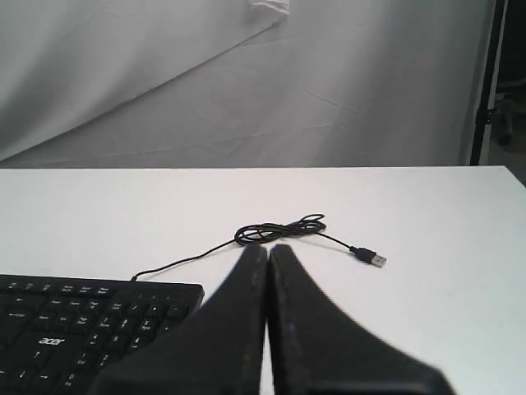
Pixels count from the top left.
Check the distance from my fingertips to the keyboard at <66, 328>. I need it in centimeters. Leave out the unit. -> 30.4
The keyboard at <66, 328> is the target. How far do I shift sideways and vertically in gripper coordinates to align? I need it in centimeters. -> left: 16.8; down: 17.0
